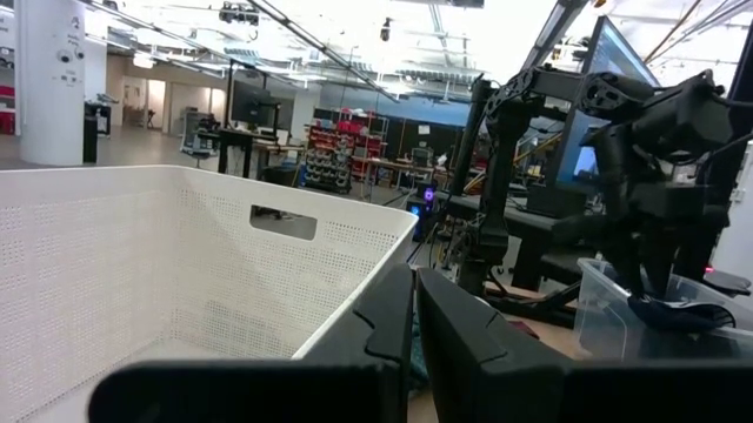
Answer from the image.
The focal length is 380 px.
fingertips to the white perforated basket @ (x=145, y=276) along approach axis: 10.1 in
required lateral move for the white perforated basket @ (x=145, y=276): Left
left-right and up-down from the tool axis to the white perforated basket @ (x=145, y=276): 10.2 in to the left; 5.6 in down
